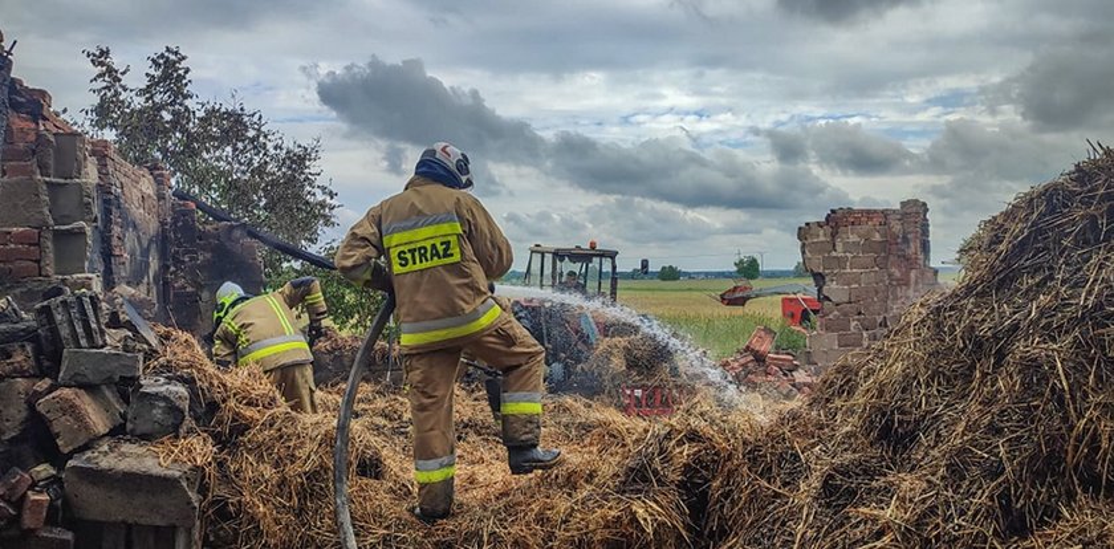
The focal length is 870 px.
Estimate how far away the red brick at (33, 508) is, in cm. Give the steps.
Edge pixels: (35, 491), (35, 530)
Physical size ~ 18.2 cm
Size in the image = 530 - 491 = 39 px
Depth = focal length * physical size / size in the image = 870 * 18.2 / 39 = 406.0 cm
